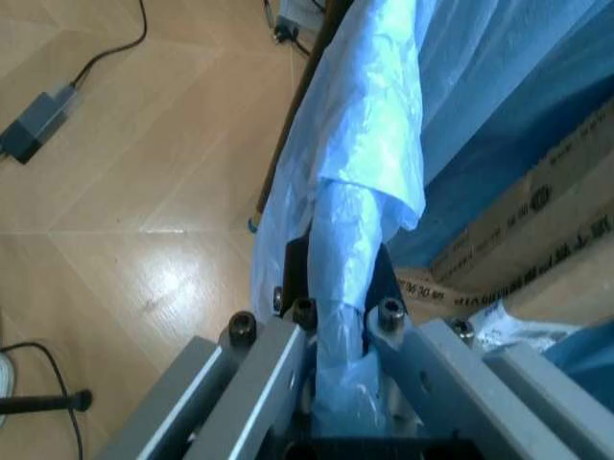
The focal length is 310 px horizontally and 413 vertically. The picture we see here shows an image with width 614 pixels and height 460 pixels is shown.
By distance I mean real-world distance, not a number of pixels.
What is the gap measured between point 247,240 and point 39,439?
0.537 meters

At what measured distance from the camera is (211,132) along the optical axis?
0.834 meters

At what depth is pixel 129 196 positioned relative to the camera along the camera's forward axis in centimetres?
75.9

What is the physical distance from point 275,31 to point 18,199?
721 millimetres

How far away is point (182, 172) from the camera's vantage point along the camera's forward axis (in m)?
0.799

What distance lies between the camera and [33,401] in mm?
554

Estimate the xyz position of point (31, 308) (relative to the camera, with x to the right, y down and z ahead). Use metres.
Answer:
(-0.603, 0.129, 0.673)

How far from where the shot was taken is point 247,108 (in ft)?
2.859

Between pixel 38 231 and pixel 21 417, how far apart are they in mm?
296

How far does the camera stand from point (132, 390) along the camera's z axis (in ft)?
2.286

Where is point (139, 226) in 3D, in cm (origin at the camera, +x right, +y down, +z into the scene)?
(-40.7, -0.6, 75.4)

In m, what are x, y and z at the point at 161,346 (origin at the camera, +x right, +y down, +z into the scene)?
(-0.340, 0.205, 0.726)

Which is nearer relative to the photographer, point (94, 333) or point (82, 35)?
point (94, 333)

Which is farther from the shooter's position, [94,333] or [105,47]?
[105,47]

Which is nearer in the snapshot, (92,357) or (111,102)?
(92,357)

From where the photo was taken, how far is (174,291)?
2.465ft

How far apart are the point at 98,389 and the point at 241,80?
2.215 ft

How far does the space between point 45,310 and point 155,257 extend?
23.9cm

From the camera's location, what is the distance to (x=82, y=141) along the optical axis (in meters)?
0.751

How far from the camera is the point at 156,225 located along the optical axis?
764 millimetres

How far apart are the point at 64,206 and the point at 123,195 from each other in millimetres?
125
